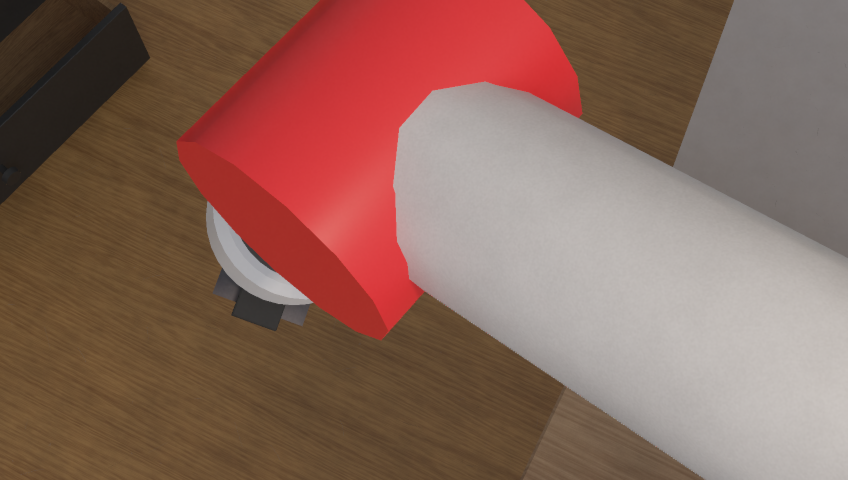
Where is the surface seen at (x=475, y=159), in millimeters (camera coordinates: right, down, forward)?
(13, -21, 310)

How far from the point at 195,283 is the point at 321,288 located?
4.459ft

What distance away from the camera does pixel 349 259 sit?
31.6 cm

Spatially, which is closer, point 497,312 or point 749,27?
point 497,312

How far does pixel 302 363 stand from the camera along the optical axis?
1638 millimetres

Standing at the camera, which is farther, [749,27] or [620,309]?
[749,27]

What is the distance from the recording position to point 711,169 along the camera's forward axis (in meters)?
1.193

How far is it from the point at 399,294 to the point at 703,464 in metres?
0.098

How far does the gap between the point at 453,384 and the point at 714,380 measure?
1362 millimetres

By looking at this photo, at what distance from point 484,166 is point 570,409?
19.72 inches

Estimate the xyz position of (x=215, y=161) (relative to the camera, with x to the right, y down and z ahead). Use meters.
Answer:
(-0.057, -0.021, 0.328)

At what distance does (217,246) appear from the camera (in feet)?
1.624

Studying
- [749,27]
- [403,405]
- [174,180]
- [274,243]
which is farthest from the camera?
[174,180]

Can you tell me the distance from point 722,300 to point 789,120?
833 mm

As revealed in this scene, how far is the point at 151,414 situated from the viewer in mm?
1617

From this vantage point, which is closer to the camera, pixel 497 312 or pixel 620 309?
pixel 620 309

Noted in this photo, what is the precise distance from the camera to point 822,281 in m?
0.270

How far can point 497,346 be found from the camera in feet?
5.374

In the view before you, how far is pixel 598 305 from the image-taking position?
0.284 meters

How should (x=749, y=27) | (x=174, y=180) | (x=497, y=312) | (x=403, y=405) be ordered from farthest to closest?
(x=174, y=180) > (x=403, y=405) > (x=749, y=27) > (x=497, y=312)

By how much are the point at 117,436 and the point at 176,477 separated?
101 millimetres

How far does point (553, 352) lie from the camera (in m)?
0.299

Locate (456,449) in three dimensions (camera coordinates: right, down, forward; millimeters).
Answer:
(43, 277, 1586)
